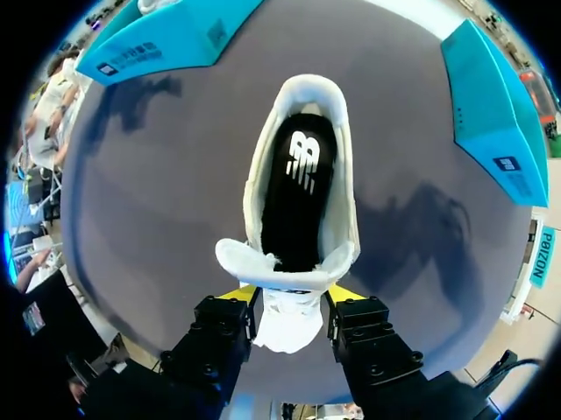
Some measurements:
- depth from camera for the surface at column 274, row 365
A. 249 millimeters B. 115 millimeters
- A
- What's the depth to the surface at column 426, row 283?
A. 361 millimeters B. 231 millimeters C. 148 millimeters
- B
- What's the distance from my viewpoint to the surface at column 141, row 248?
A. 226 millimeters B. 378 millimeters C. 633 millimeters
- A
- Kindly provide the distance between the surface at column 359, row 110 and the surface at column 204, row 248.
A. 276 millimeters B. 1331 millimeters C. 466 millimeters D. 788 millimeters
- A
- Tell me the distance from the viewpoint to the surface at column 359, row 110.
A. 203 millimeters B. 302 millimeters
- A
